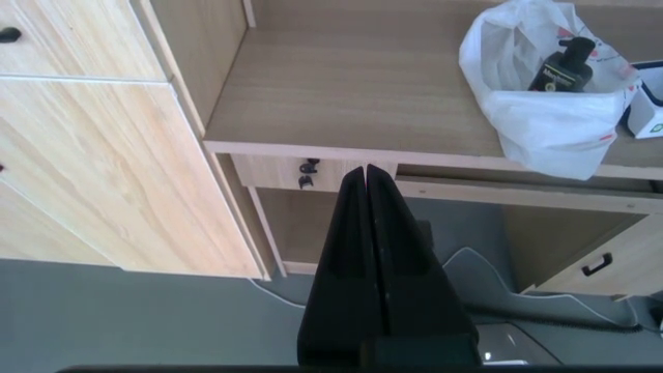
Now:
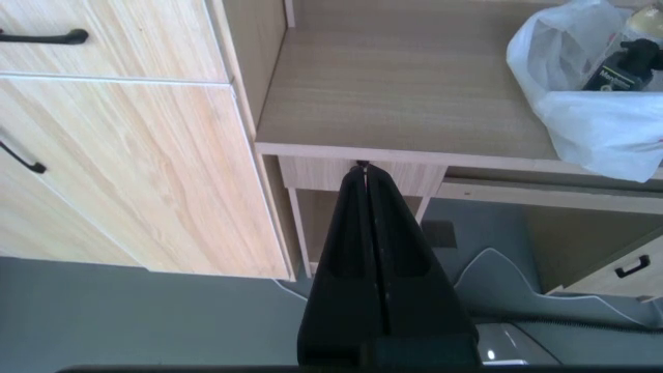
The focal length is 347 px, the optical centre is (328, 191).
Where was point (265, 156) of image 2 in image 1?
[218, 155]
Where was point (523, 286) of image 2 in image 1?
[498, 285]
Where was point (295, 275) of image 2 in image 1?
[270, 274]
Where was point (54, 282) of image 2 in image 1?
[29, 282]
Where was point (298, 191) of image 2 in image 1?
[259, 189]
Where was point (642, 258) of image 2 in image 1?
[605, 256]
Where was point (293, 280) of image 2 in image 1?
[268, 279]
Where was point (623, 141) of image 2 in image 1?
[560, 138]
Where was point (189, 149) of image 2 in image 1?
[140, 148]
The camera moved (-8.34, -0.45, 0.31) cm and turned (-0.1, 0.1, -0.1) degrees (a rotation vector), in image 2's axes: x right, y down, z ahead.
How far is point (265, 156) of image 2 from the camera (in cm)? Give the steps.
Match in image 1: (218, 155)
Lens distortion: small
Without the rotation = (218, 155) rotated by (0.1, -0.1, 0.1) degrees = (217, 154)
Disparity in x = 217 - 265 = -48 px
Pixels from centre = 217 - 328 = -111 px
Depth = (focal length * move right - pixels from centre * move ahead) / disparity = (347 * (-8.34) - (-111) * 0.31) / (-48) = (-2893.98 - (-34.41)) / (-48) = -2859.57 / (-48) = 59.6 cm
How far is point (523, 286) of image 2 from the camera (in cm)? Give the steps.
Match in image 1: (498, 285)
Lens distortion: small
Without the rotation = (498, 285) rotated by (0.1, -0.1, 0.1) degrees = (497, 285)
Disparity in x = 497 - 523 = -26 px
Pixels from centre = 497 - 328 = 169 px
Depth = (focal length * move right - pixels from centre * move ahead) / disparity = (347 * (-8.34) - 169 * 0.31) / (-26) = (-2893.98 - 52.39) / (-26) = -2946.37 / (-26) = 113.3 cm
